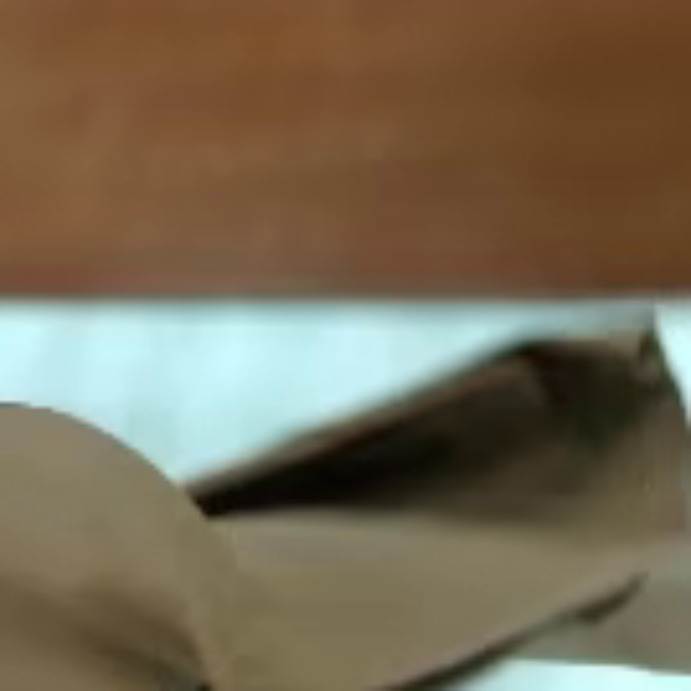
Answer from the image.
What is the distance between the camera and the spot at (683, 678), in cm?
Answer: 51.6 cm.
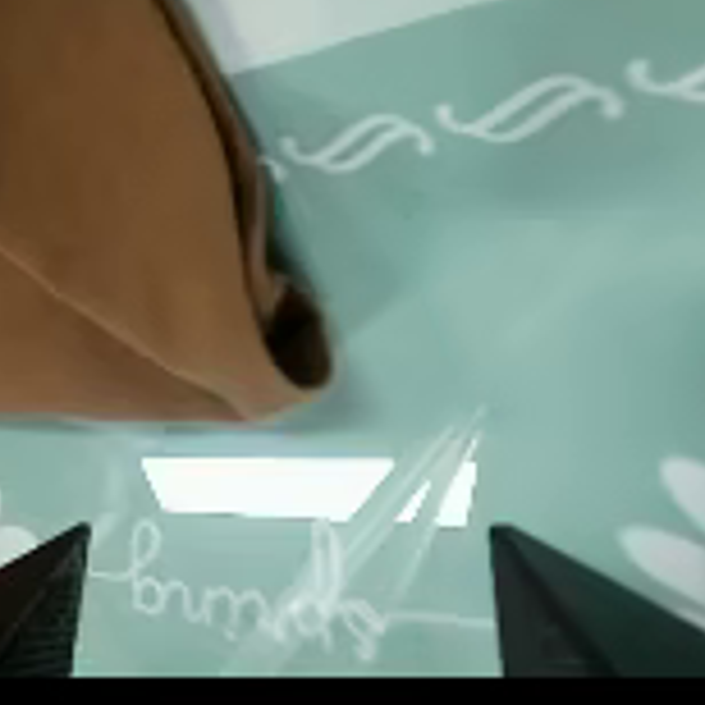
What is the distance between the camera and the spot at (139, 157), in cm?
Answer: 22.9 cm.
